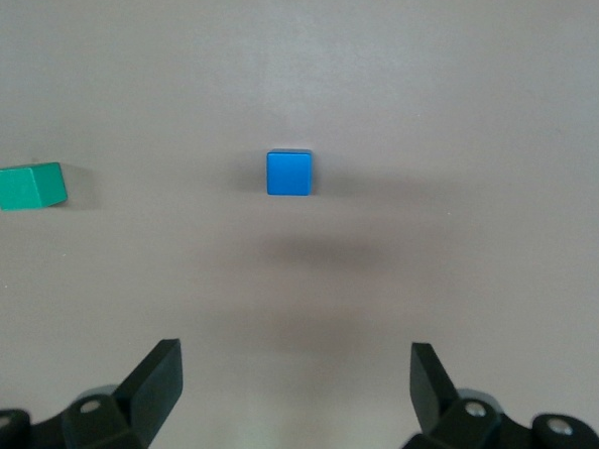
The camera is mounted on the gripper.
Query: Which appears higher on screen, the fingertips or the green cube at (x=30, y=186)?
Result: The green cube at (x=30, y=186) is higher in the picture.
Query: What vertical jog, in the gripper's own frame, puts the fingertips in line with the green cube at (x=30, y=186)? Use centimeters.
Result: The up/down offset of the green cube at (x=30, y=186) from the tool axis, in the tool frame, is 5.2 cm up.
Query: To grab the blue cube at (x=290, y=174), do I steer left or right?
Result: Hmm, left.
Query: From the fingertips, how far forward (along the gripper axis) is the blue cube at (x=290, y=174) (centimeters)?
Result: It's 29.4 cm.
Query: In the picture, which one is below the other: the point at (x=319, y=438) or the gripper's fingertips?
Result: The point at (x=319, y=438) appears below the gripper's fingertips in the picture.
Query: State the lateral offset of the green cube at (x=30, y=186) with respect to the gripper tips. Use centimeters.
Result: 33.0 cm left to line up with the green cube at (x=30, y=186).
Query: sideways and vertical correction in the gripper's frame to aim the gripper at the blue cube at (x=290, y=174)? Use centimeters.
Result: The sideways and vertical offset from the gripper's axis to the blue cube at (x=290, y=174) is 2.6 cm left and 6.6 cm up.
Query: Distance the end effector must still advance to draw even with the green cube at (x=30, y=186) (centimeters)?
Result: Estimated 29.8 cm.
